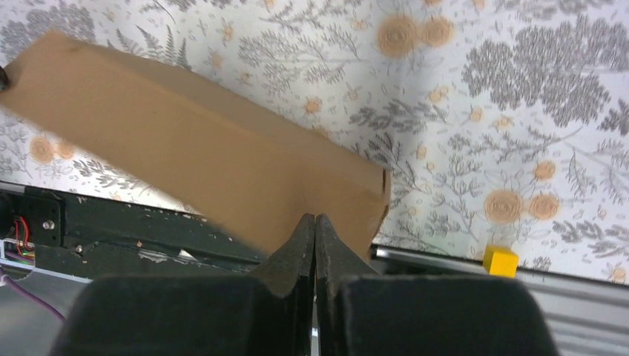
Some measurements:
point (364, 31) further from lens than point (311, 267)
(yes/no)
Yes.
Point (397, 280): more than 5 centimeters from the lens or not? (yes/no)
No.
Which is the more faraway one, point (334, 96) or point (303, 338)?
It would be point (334, 96).
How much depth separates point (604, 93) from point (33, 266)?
16.2 centimeters behind.
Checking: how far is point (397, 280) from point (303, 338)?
Close to 3.0 centimeters.
